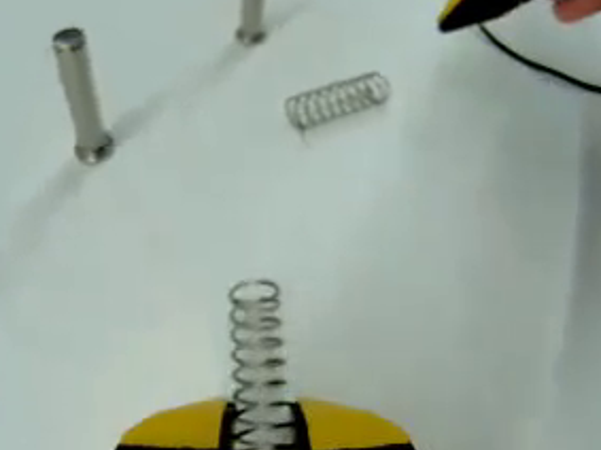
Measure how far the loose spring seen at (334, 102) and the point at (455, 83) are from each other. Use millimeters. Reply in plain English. ~91 millimetres
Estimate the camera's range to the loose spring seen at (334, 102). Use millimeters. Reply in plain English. 202 millimetres from the camera.
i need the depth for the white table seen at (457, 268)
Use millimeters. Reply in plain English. Looks like 172 millimetres.
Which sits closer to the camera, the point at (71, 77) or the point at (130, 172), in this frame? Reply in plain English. The point at (71, 77) is in front.
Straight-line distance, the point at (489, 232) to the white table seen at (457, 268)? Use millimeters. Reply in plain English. They're about 27 millimetres apart.
